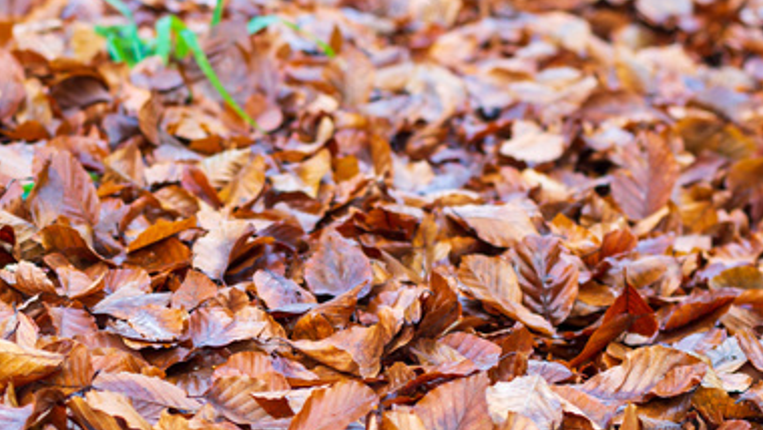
Question: camera to the green sprout located at [179, 35] distance pls
Round it.
Answer: 38 inches

